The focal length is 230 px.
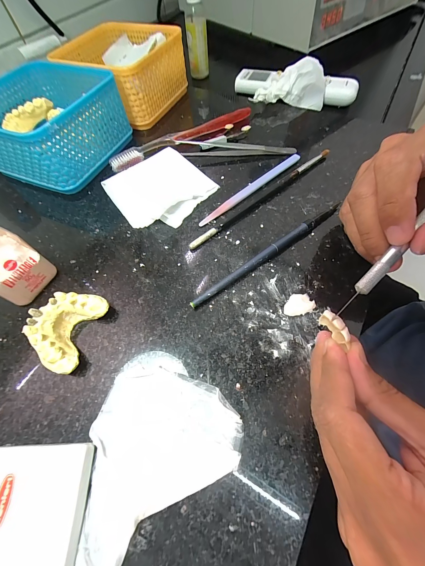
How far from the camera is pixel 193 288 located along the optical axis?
0.616 ft

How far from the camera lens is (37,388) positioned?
158mm

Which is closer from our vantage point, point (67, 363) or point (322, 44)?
point (67, 363)

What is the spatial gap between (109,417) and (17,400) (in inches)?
2.59

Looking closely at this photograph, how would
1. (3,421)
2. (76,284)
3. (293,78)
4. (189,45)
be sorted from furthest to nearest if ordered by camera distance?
(189,45) → (293,78) → (76,284) → (3,421)

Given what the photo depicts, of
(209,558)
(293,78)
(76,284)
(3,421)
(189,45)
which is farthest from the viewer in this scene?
(189,45)

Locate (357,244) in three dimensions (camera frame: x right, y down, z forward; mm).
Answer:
(100, -26, 160)

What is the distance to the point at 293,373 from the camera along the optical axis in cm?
15.2

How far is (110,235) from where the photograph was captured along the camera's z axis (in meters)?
0.220

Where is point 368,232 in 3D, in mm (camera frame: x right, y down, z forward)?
(96, -31, 142)

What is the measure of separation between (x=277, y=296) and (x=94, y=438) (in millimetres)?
152

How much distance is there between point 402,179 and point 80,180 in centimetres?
27.7

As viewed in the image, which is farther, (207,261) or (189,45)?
(189,45)

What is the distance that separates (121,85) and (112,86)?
2.3 centimetres

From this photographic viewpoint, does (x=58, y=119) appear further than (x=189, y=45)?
No

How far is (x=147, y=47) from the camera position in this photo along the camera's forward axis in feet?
1.028

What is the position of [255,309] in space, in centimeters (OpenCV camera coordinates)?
(3.3, 2.0, 17.6)

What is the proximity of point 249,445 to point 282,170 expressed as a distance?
24.9cm

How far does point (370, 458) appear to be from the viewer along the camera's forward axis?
0.301ft

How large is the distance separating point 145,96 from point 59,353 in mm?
298

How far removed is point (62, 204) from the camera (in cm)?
24.5

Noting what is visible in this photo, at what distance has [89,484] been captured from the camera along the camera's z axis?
0.427 ft

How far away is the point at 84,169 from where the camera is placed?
0.808ft
